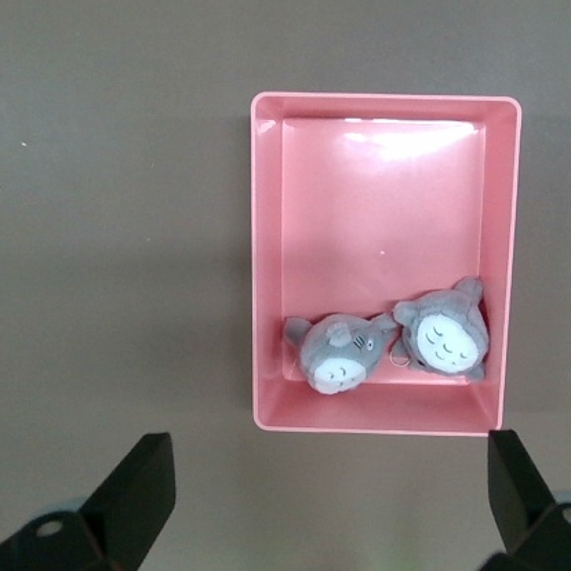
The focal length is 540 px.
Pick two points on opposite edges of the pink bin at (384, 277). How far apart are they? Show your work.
Actual size ≈ 32.3 cm
Edges: (379, 431), (386, 95)
Size in pixels = √((386 - 379)² + (431 - 95)²) = 336 px
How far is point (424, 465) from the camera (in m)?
0.63
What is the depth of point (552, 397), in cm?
61.3
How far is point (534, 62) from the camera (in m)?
0.56
